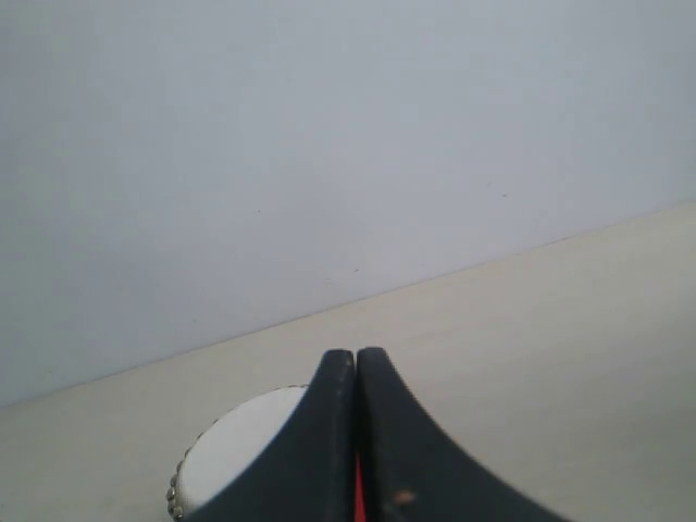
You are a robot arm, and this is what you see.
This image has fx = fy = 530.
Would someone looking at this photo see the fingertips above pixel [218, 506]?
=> Yes.
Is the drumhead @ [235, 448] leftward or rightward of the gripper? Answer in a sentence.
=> It's left for the drumhead @ [235, 448].
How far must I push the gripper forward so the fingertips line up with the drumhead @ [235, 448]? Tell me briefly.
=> Close to 16.3 centimetres.
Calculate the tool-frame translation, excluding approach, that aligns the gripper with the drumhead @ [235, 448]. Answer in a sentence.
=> Move 6.7 centimetres left and 15.9 centimetres down.
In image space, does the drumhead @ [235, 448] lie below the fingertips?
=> Yes.
